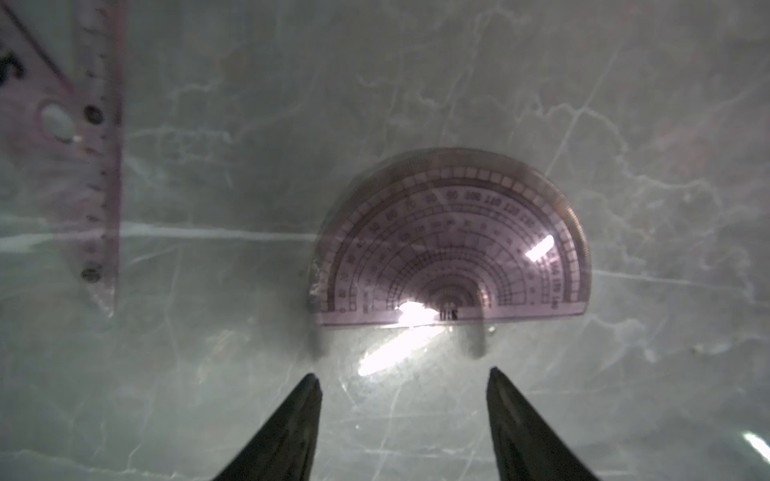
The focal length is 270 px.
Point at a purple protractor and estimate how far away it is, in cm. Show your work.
Location: (450, 250)
Edge pixels: (316, 239), (583, 230)
Apparent span = sqrt((583 - 316)**2 + (239 - 230)**2) = 267 px
Actual span ~ 8.8 cm
Distance from the camera = focal length * actual span / apparent span = 270 * 8.8 / 267 = 8.9 cm
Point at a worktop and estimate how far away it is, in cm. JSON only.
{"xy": [625, 124], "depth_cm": 7.9}
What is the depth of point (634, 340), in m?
0.104
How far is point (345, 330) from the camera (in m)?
0.101
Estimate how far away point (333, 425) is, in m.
0.116
